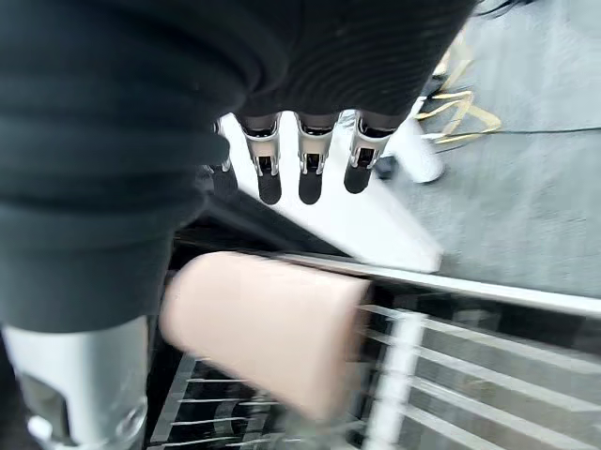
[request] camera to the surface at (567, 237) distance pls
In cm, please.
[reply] About 54 centimeters
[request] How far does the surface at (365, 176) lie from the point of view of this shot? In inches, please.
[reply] About 7 inches
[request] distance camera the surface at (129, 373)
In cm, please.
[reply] About 6 centimeters
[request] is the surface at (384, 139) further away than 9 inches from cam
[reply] No
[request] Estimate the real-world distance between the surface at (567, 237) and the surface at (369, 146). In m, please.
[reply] About 0.62 meters
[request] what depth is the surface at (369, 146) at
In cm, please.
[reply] About 14 centimeters
